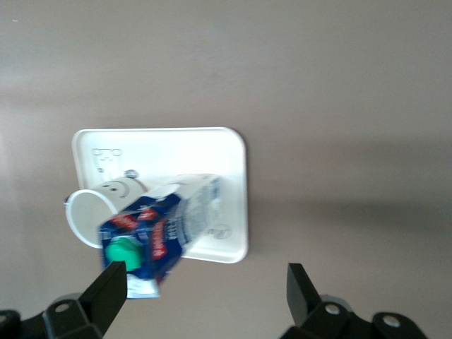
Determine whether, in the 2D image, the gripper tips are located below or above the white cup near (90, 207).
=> Below
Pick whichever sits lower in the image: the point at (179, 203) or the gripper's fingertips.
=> The gripper's fingertips
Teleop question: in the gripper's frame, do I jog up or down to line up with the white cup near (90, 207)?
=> Down
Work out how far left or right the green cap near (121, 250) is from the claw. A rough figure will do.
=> 9cm left
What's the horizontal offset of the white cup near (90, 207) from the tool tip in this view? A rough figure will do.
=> 22cm left
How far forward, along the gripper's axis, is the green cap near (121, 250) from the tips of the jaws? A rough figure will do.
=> ~9cm
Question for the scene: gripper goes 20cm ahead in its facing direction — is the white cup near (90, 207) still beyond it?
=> Yes
